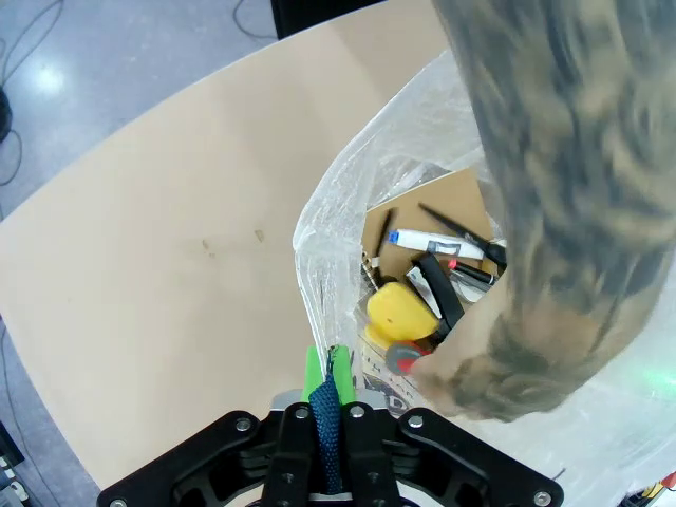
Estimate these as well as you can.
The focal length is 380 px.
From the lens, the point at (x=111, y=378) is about 15.1 inches away.
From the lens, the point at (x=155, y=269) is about 15.2 inches away.
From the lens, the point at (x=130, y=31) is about 49.3 inches away.
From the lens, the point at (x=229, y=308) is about 15.5 inches away.
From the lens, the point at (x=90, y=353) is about 15.0 inches away.
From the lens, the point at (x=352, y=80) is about 15.7 inches away.
